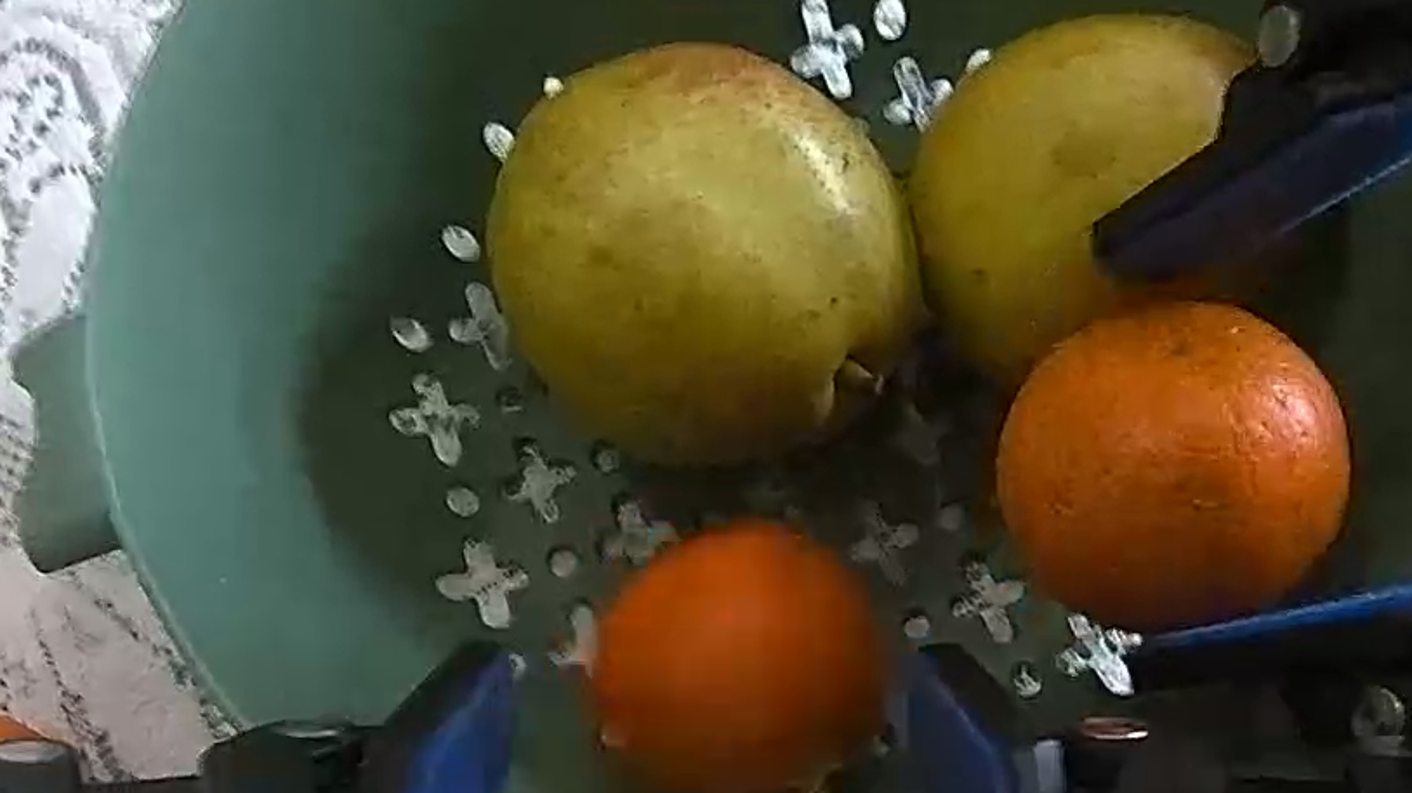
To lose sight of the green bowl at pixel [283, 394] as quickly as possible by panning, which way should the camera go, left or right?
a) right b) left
a) right
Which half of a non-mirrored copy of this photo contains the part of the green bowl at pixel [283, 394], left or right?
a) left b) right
a) left
